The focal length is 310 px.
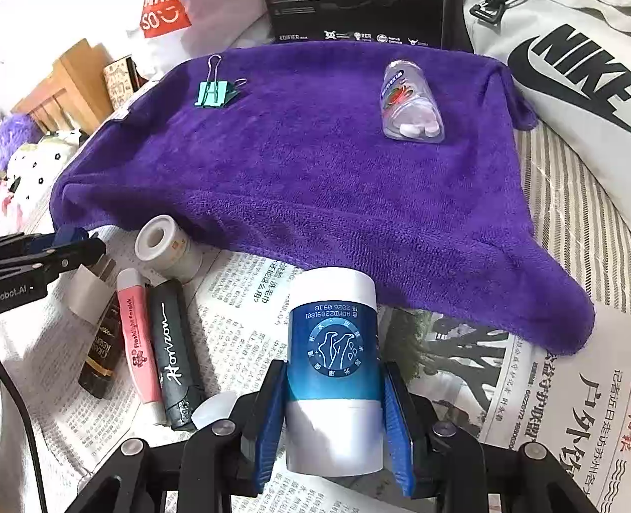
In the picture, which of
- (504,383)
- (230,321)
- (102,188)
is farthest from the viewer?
(102,188)

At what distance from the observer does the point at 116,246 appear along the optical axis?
19.9cm

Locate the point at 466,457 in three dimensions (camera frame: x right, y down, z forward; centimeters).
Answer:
(3.5, 4.7, 5.5)

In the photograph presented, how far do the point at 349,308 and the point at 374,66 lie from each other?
0.761 feet

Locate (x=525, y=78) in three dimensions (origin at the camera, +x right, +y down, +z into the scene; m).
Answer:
(0.163, -0.150, 0.175)

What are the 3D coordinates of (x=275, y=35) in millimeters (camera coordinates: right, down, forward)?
(-56, -291, 327)

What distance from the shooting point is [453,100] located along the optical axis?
207 millimetres

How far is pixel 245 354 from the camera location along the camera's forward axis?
139 millimetres

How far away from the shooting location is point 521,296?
0.341 feet

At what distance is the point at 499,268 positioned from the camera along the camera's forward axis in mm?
102

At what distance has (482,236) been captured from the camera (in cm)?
11.0

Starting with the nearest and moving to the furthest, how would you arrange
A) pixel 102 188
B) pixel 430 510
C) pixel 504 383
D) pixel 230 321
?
pixel 430 510 → pixel 504 383 → pixel 230 321 → pixel 102 188

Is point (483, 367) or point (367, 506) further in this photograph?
point (483, 367)

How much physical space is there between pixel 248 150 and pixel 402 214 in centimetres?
12.2

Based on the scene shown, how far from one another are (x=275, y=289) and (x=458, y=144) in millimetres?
149

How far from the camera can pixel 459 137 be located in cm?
18.4

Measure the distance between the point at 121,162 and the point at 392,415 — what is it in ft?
0.990

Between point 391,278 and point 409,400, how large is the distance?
2.28 inches

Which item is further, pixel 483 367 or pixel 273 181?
pixel 273 181

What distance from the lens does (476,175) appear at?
0.527 feet

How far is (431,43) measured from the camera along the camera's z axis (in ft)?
0.835

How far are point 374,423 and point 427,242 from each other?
0.068 m

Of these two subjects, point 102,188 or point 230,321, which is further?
point 102,188
